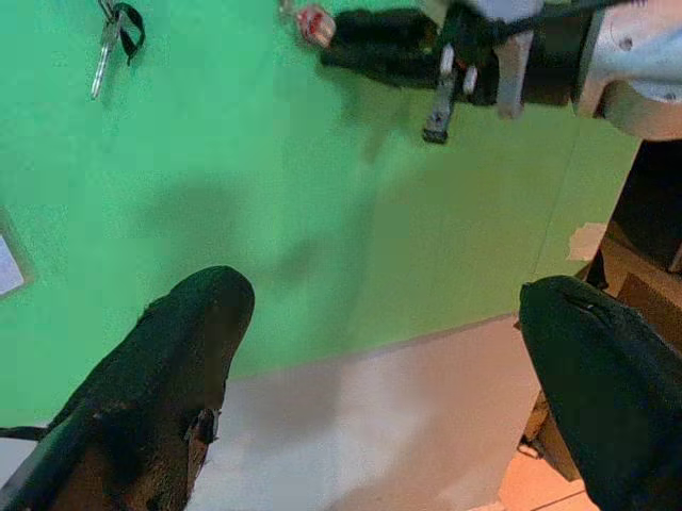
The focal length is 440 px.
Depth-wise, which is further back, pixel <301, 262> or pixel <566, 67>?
Pixel <301, 262>.
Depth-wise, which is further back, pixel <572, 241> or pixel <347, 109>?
Pixel <572, 241>.
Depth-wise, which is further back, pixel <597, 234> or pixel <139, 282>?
Pixel <597, 234>.
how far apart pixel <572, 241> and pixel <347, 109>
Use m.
Just about 0.291 m.
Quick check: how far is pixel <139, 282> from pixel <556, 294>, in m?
I get 0.279 m.
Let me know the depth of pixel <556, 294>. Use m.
About 0.086 m.
